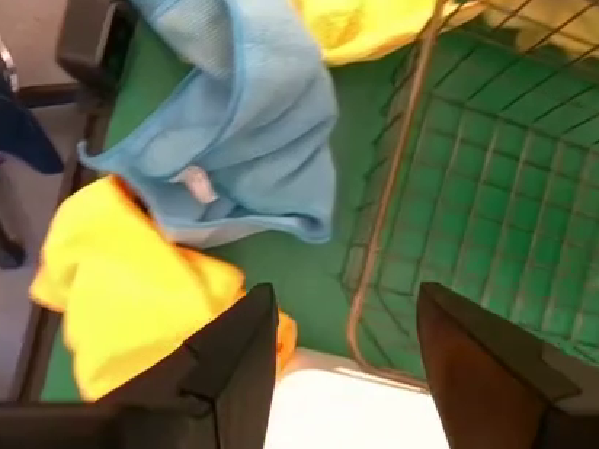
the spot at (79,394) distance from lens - 12.8 in.
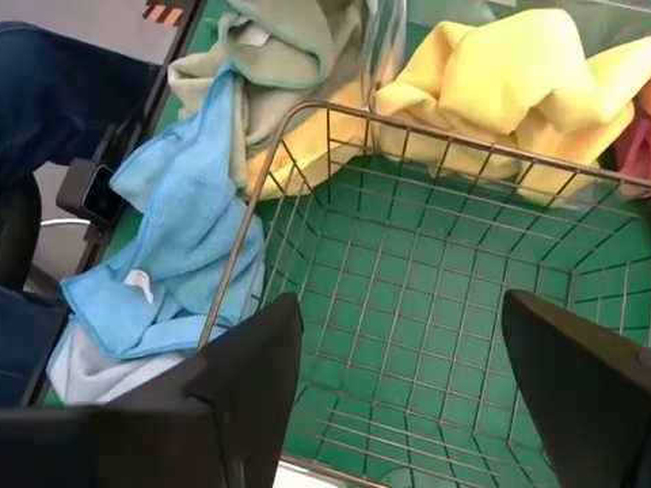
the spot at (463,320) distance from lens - 14.7 in.
